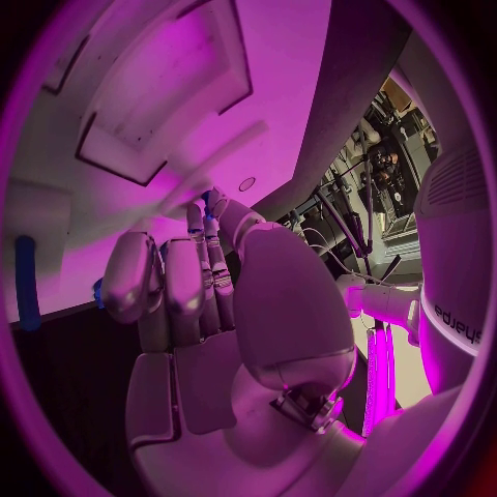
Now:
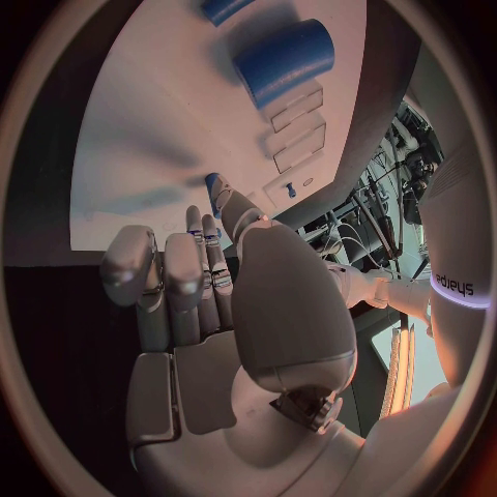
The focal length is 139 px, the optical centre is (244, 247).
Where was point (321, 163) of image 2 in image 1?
[268, 148]
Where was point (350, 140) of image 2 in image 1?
[320, 109]
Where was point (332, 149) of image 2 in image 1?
[288, 122]
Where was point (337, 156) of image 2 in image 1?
[296, 138]
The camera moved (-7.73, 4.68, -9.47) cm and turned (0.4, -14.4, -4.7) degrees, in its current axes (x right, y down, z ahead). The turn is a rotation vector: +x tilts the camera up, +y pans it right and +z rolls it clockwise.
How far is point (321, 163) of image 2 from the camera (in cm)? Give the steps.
Same point in image 1: (268, 148)
Lens distortion: too large to triangulate
Depth ≈ 20.7 cm
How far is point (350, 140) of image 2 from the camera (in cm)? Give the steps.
Same point in image 1: (320, 109)
Lens distortion: too large to triangulate
Depth ≈ 17.6 cm
